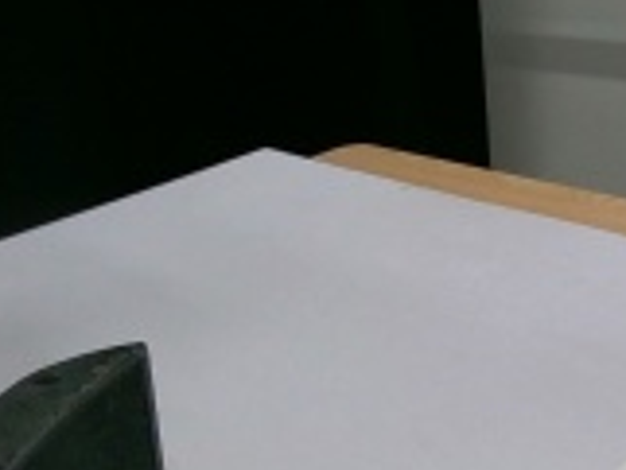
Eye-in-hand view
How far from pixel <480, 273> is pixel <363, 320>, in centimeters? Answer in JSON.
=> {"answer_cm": 7.7}
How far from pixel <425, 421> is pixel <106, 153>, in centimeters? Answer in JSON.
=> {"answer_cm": 107.4}
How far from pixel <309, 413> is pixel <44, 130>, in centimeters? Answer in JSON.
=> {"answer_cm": 100.4}
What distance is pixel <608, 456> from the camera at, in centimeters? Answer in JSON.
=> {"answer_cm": 30.8}
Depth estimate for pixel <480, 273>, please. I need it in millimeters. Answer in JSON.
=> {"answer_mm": 480}
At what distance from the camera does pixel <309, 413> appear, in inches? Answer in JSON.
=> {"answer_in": 15.1}
